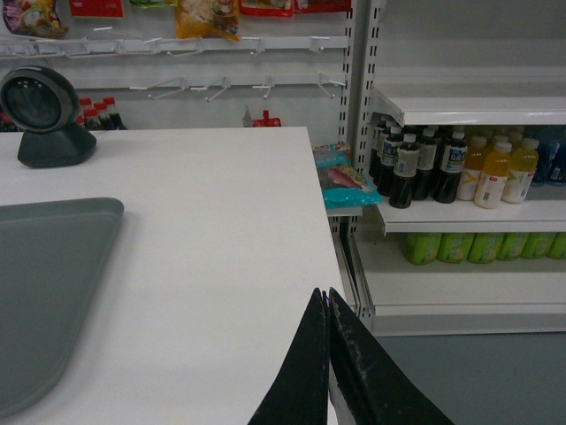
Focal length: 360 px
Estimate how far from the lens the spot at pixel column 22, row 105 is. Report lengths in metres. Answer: 0.502 metres
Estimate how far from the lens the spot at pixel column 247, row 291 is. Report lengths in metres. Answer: 0.309 metres
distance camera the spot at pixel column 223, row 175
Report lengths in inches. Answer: 20.0 inches
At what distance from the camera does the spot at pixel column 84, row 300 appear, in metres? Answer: 0.282 metres
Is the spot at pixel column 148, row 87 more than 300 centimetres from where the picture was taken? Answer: no
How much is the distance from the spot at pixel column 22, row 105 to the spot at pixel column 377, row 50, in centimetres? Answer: 92.6 centimetres
